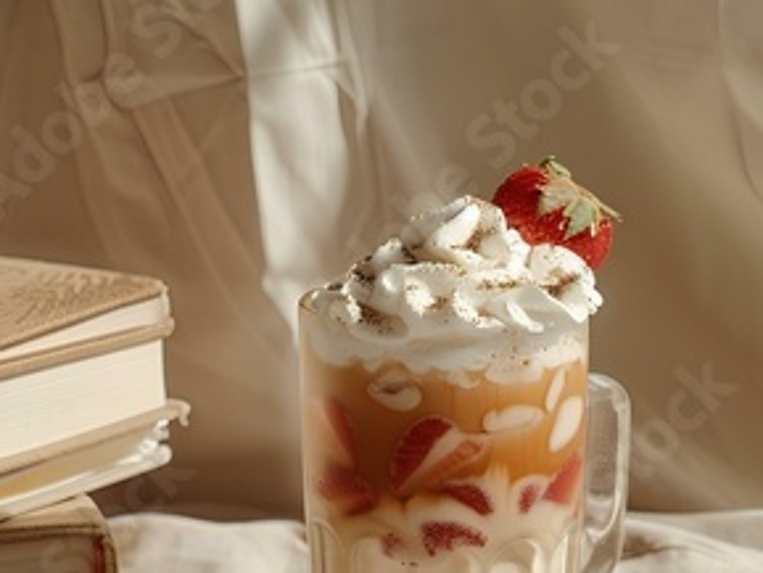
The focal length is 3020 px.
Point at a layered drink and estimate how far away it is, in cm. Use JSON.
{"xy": [444, 476], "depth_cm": 78.9}
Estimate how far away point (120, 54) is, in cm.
102.8
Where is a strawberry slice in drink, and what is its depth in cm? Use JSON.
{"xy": [434, 455], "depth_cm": 78.7}
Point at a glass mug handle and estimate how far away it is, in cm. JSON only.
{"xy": [603, 484], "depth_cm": 86.0}
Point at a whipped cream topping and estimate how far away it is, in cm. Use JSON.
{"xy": [458, 286], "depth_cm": 78.3}
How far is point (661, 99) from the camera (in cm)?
104.9
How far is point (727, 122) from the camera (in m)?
1.04
